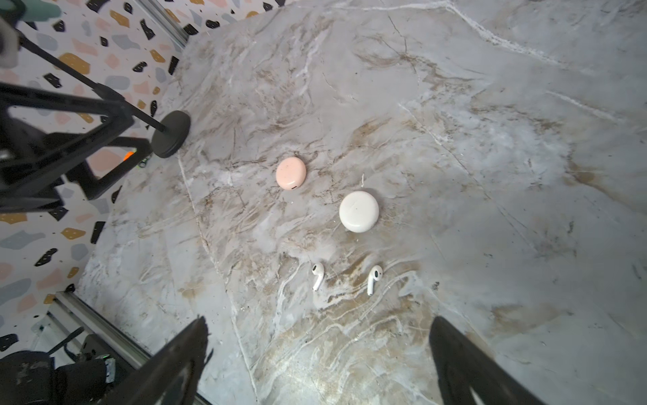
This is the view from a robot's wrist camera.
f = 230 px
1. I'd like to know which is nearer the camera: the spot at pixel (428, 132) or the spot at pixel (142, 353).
the spot at pixel (428, 132)
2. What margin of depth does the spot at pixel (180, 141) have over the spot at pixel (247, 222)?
14.5 centimetres
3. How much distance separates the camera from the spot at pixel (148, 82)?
66.0 centimetres
